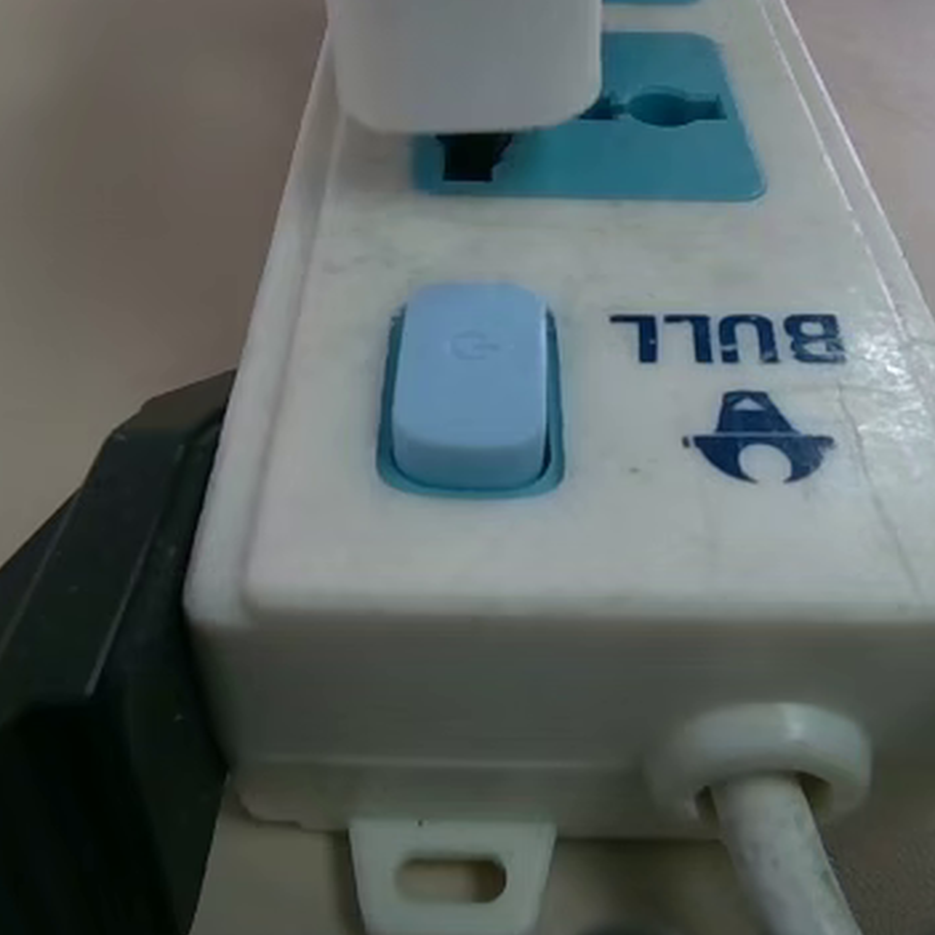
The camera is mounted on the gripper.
Distance of the small blue switch located at (467,395) from the lens (cm)?

7.4cm

I'm curious how wide the small blue switch located at (467,395) is. Answer in cm.

1.1cm

